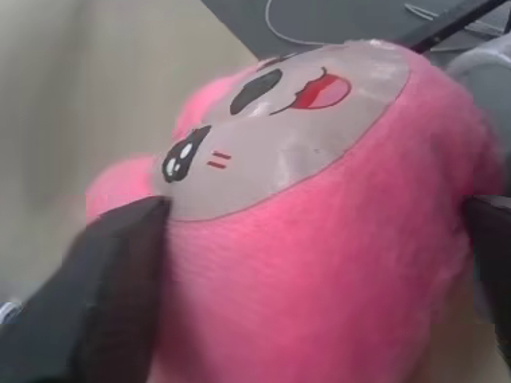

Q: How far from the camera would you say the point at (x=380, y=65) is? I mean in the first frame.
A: 0.103 metres
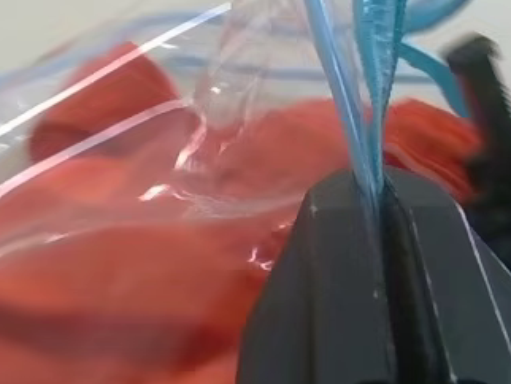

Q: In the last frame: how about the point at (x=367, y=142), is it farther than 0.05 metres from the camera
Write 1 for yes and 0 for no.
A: 1
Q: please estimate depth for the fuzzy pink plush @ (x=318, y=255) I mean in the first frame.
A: 0.083 metres
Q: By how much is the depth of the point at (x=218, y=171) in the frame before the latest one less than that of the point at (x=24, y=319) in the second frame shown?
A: 0.065 metres
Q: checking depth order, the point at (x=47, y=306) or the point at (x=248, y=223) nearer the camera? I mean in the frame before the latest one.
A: the point at (x=47, y=306)
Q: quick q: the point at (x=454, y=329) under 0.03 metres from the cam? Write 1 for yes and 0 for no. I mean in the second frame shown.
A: 0
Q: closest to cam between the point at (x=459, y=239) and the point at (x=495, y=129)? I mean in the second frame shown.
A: the point at (x=459, y=239)
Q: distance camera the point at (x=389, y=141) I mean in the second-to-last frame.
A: 0.090 metres
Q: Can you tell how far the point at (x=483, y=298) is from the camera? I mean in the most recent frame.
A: 0.064 metres
